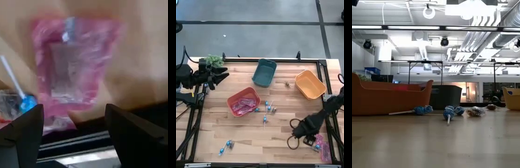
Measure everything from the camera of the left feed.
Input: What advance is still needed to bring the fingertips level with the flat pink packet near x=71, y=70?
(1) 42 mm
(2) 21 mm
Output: (1)
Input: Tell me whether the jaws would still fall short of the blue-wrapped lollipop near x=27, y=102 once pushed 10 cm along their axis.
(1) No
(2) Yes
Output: (1)
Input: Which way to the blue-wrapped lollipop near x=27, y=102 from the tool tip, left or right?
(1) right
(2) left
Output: (2)
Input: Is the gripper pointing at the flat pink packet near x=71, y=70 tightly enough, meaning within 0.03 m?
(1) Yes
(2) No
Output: (1)
